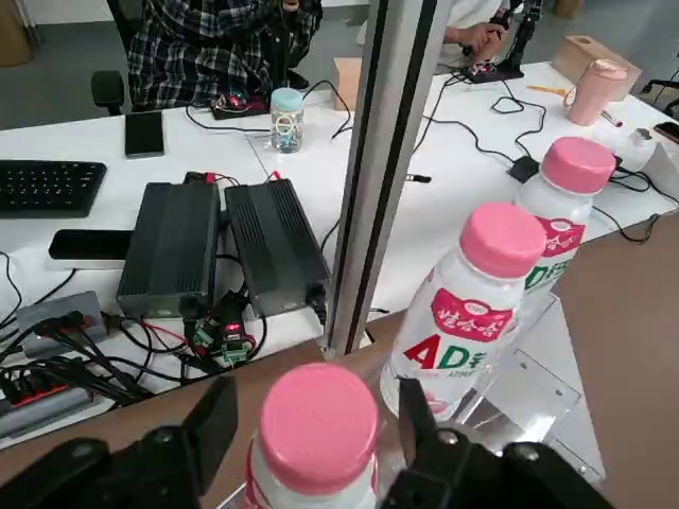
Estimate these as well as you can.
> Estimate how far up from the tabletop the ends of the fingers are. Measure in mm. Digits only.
369
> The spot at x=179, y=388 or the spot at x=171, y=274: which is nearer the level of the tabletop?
spot at x=179, y=388
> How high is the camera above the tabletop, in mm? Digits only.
520
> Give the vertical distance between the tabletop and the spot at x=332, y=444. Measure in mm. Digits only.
385
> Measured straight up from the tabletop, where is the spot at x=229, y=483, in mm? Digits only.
0
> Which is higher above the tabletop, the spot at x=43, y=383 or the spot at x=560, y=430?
spot at x=560, y=430
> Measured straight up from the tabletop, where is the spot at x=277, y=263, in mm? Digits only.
50
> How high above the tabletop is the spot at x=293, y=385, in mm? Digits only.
387
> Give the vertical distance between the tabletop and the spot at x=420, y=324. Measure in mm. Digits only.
309
